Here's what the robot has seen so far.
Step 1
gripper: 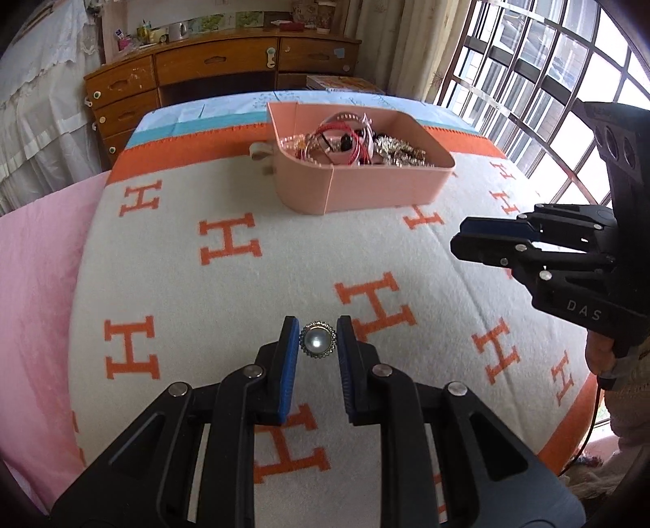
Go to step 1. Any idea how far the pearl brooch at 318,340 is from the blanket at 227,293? roughly 7.1 centimeters
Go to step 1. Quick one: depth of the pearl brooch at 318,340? Roughly 12.4 centimeters.
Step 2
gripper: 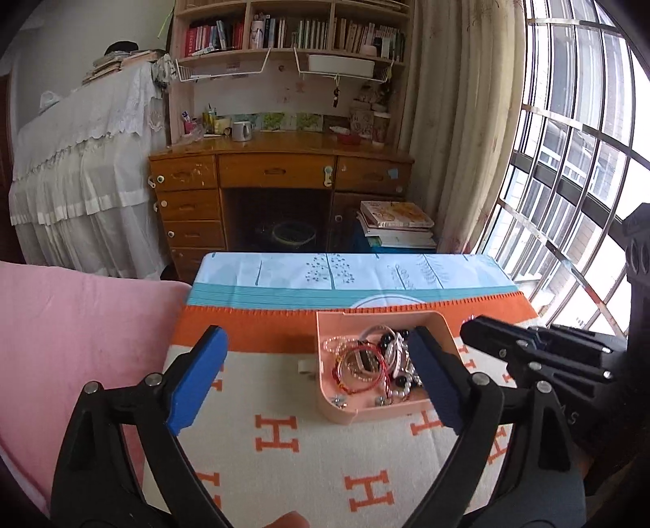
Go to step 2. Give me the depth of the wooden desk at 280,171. The wooden desk at 280,171 sits about 98.0 centimeters away.
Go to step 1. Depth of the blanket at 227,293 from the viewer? Somewhere near 15.8 centimeters.
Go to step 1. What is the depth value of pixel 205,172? Pixel 205,172 sits about 22.4 centimeters away.
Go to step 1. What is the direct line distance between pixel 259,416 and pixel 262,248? Best guess: 13.1 centimeters.
